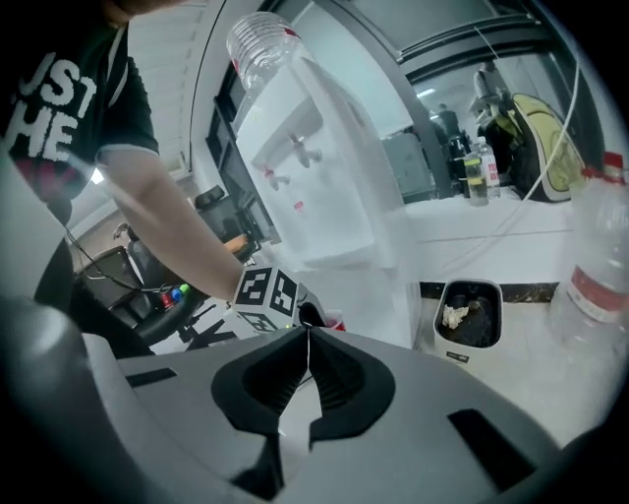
Compute the depth of pixel (350, 196) in camera coordinates.
~263 mm
Of pixel (303, 189) and pixel (200, 191), which lies nearer to the camera?
pixel (303, 189)
Depth check: which is nearer the camera, pixel (280, 147) or pixel (357, 165)?
pixel (357, 165)
Looking at this photo, is pixel (188, 276) or pixel (299, 198) farther from where the picture was taken?
pixel (299, 198)
Next, the distance between pixel (200, 191) and pixel (188, 276).
~3441 mm
